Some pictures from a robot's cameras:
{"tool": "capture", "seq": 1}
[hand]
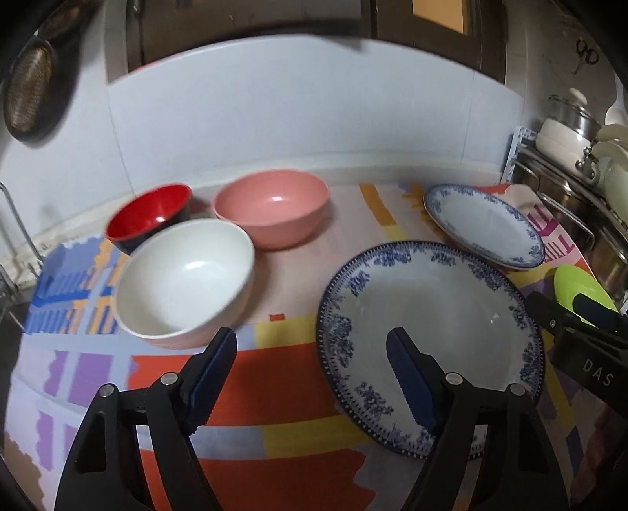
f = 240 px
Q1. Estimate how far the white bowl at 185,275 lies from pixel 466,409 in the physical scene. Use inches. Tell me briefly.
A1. I'd say 9.3in.

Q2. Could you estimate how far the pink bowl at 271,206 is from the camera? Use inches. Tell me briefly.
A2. About 11.6in from the camera.

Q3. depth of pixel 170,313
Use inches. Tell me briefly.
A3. Estimated at 7.9in.

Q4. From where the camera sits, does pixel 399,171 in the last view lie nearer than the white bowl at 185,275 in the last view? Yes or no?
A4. No.

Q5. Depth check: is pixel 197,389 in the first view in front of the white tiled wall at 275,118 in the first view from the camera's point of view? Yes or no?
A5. Yes.

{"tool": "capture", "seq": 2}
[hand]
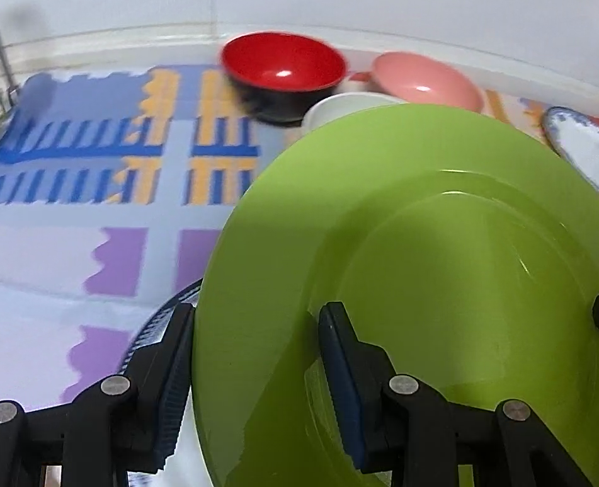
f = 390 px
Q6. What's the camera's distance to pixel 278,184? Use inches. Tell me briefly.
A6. 5.7in, roughly.

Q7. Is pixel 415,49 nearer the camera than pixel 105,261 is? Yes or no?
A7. No.

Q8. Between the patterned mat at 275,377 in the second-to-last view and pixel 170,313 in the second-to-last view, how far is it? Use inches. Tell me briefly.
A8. My estimate is 4.8in.

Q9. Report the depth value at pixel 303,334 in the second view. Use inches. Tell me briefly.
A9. It's 4.8in away.

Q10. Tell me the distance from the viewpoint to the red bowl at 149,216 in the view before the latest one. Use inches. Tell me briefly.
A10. 10.6in from the camera.

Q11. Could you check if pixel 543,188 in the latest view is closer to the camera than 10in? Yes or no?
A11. Yes.

